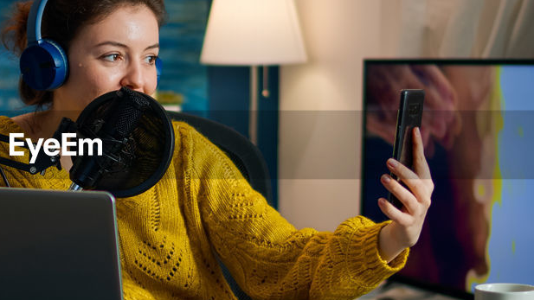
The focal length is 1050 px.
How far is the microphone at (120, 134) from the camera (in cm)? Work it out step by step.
Edge pixels: (57, 133), (174, 133)
Real size across the view ~ 12.4 cm
Size in pixels = 174 - 57 = 117 px
Depth = focal length * real size / size in pixels = 1050 * 12.4 / 117 = 111.3 cm
